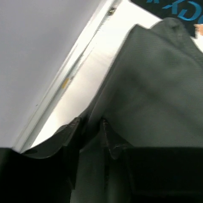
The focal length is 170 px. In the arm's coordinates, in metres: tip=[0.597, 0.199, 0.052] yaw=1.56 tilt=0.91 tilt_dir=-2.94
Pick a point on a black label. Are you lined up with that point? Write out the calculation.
Black label: pixel (184, 10)
Spot straight below the gripper: (92, 121)
Gap right in the image: about 0.081 m
Gap up in the image: about 0.098 m
Image right, in the arm's axes = (cos(yaw), sin(yaw)) = (cos(1.56), sin(1.56)) = (0.011, 1.000)
Image up, in the arm's axes = (-sin(yaw), cos(yaw)) = (-1.000, 0.011)
Move = gap right * image right + gap up * image up = 0.081 * (0.011, 1.000) + 0.098 * (-1.000, 0.011) = (-0.097, 0.082) m
New position = tip + move = (0.597, 0.199) + (-0.097, 0.082) = (0.500, 0.281) m
Distance to move = sqrt((-0.097)^2 + 0.082^2) = 0.127 m
Lined up (within 0.02 m)? 0.127 >= 0.02, so no
